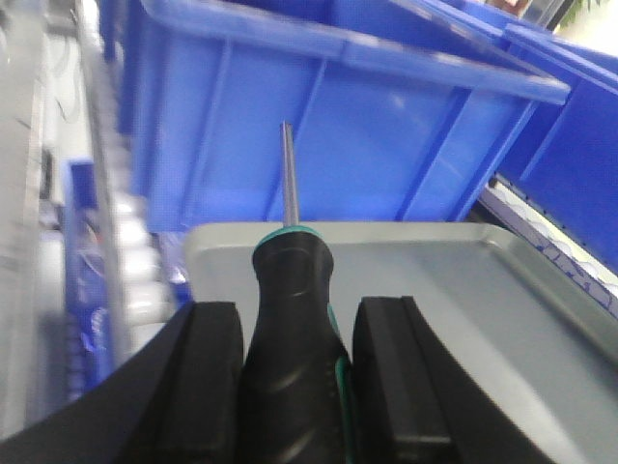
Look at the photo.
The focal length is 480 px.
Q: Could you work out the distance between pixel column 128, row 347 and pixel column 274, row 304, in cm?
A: 20 cm.
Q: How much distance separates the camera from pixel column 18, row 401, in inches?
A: 9 in.
